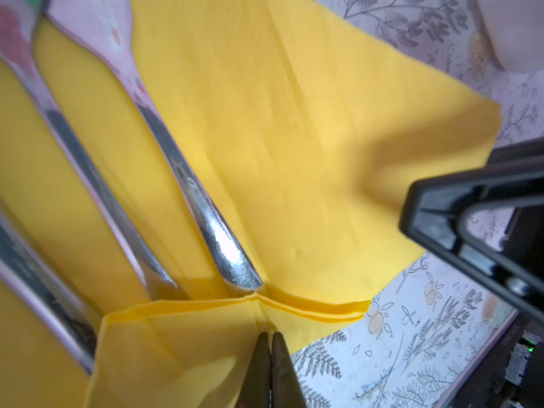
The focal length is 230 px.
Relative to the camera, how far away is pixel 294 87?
0.09 metres

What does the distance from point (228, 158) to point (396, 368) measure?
0.17 m

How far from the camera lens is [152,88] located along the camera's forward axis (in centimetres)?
7.2

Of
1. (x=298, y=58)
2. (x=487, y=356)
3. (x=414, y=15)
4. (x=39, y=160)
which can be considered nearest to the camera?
(x=39, y=160)

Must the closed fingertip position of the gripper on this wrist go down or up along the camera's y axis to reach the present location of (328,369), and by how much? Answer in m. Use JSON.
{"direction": "down", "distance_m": 0.030}

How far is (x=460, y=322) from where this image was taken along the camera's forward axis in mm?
188

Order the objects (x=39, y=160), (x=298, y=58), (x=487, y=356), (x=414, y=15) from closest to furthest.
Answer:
(x=39, y=160), (x=298, y=58), (x=414, y=15), (x=487, y=356)

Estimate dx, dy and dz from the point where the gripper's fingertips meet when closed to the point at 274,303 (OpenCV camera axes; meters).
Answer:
(0.002, -0.016, 0.002)

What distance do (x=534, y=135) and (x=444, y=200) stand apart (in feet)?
0.87

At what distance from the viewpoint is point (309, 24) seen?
0.302ft

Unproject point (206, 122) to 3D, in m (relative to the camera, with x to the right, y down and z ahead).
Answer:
(-0.022, -0.026, 0.079)

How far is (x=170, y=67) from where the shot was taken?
74 mm

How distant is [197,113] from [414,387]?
221mm

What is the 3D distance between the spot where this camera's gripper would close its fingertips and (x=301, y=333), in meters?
0.02

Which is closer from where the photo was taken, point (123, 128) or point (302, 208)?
point (123, 128)

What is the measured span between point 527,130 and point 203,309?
0.31m

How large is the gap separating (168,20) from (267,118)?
0.131 ft

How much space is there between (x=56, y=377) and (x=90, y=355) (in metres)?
0.01

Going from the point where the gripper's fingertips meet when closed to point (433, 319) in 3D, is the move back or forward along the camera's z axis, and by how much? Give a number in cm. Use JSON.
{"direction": "forward", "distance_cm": 7.6}

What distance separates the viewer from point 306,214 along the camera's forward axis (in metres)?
0.10

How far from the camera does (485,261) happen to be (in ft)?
0.21

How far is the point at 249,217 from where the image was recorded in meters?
0.09

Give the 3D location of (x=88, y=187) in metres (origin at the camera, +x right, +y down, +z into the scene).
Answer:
(-0.053, -0.004, 0.067)

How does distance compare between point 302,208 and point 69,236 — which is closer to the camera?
point 69,236

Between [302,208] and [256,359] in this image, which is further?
[302,208]

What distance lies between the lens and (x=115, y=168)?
0.07 metres

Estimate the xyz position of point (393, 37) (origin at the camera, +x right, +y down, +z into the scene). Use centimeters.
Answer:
(6.3, -8.0, 12.2)
